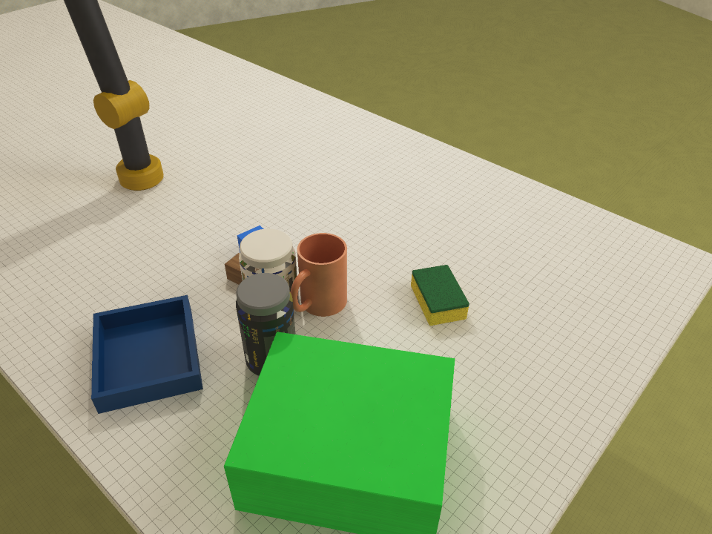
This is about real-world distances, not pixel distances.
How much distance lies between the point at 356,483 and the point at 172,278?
48.3cm

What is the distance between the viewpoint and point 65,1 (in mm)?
910

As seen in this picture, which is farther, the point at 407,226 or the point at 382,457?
the point at 407,226

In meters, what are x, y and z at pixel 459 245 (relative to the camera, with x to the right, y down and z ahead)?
(0.169, -0.035, 0.980)

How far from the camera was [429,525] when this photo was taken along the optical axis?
582mm

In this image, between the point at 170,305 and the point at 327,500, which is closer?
the point at 327,500

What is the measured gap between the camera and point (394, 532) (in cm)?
60.5

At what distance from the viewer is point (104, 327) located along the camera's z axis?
829 mm

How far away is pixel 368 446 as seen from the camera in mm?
600

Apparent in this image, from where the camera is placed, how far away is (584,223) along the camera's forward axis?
3.370 feet

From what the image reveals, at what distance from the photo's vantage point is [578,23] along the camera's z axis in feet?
11.524

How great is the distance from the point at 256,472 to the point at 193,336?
26.8 cm

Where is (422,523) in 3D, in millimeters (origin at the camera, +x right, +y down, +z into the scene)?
(64, 250, 583)

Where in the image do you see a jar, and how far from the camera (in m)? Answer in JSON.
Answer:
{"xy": [262, 315], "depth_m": 0.697}

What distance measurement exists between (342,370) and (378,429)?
85 millimetres

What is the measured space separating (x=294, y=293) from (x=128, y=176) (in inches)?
18.42

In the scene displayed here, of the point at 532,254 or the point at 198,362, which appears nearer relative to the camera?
the point at 198,362

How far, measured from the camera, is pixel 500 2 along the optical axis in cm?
378.1

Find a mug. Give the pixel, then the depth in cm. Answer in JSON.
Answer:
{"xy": [321, 277], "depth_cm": 80.8}
